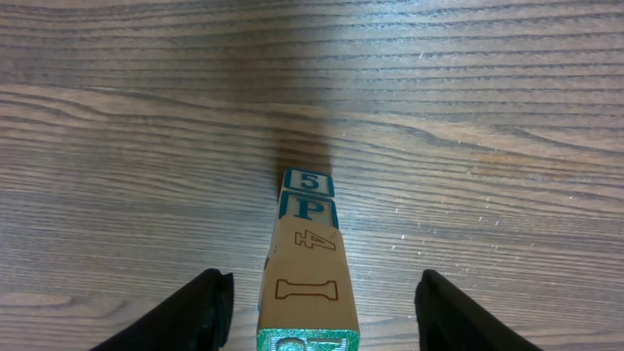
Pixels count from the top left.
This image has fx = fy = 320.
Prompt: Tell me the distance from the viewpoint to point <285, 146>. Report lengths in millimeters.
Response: 195

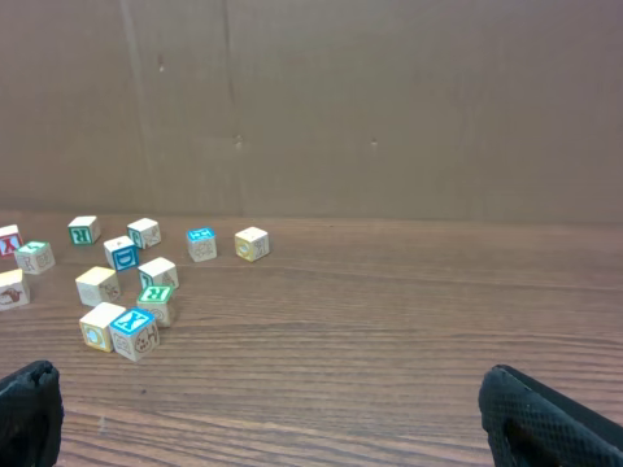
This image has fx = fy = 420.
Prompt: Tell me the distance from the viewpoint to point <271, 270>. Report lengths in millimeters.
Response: 502

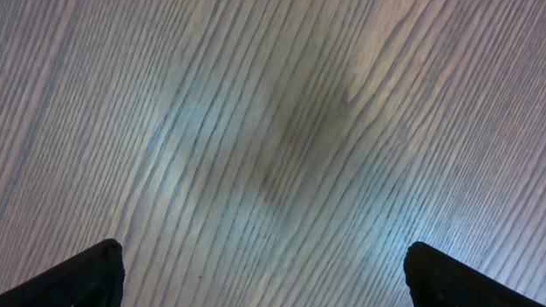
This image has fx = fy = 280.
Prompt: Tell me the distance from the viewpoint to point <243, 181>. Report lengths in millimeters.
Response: 216

